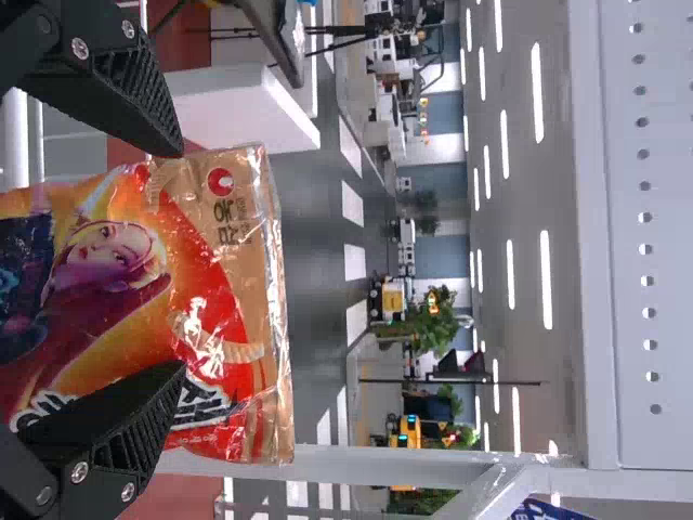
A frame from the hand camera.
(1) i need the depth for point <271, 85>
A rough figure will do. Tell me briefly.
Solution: Looks like 1.7 m.
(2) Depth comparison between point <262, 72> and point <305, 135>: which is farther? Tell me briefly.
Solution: Point <305, 135>, it's more distant.
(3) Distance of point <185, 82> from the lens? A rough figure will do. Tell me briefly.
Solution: Estimated at 1.6 m.
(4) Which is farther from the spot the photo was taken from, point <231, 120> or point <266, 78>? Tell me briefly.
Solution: Point <231, 120>, by depth.
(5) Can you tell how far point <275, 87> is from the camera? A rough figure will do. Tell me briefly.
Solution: 1.7 m, roughly.
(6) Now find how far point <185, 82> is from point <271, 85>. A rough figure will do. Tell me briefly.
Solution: It comes to 0.3 m.
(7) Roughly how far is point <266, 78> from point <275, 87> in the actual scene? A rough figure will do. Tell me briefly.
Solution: 0.1 m
